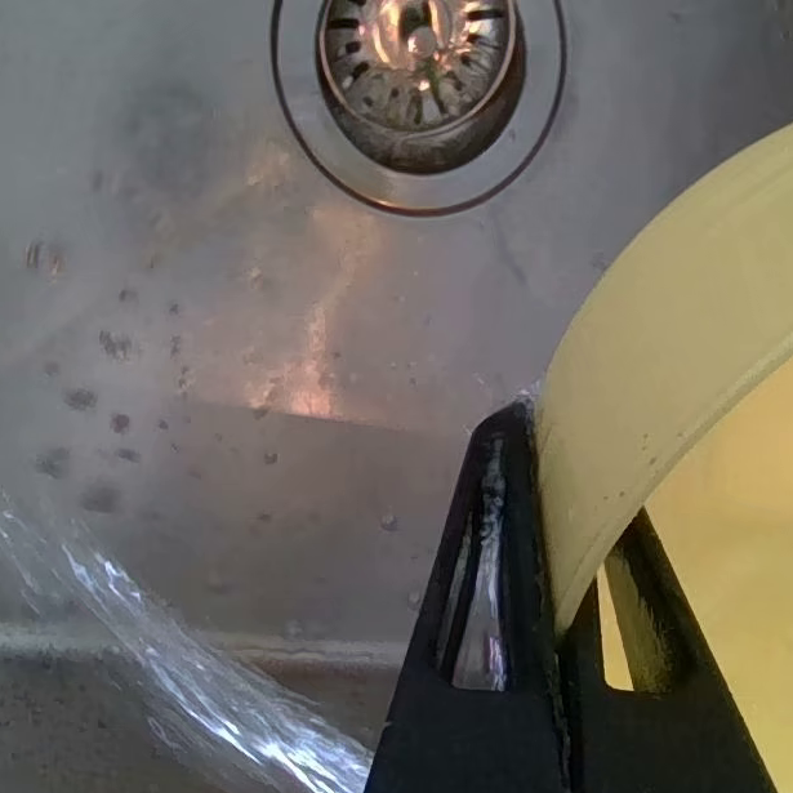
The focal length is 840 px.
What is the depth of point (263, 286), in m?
0.350
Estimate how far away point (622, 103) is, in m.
0.375
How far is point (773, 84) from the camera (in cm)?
39.7
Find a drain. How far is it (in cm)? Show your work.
Pixel: (423, 79)
Opposite edges: (284, 106), (555, 106)
Size in pixels = 555 - 284 = 271 px
Real size ≈ 11.7 cm
Depth = focal length × real size / size in pixels = 840 × 11.7 / 271 = 36.3 cm
